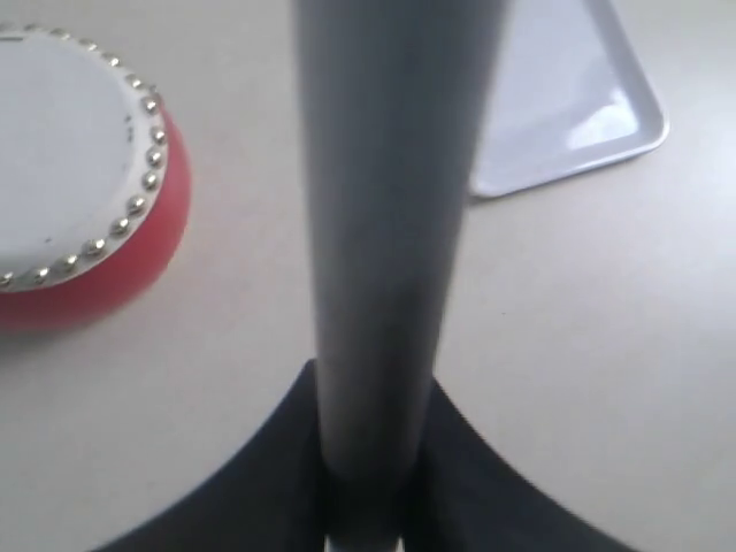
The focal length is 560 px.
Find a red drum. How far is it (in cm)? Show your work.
Position in the image: (96, 181)
Endpoints: (95, 44), (95, 317)
Size in the image = 317 - 44 = 273 px
Actual size ~ 12.9 cm
Distance = focal length * actual size / size in the image = 560 * 12.9 / 273 = 26.5 cm
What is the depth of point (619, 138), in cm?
45.1
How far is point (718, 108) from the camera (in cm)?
48.6
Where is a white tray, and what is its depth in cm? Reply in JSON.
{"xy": [573, 108], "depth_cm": 45.0}
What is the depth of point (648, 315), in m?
0.412
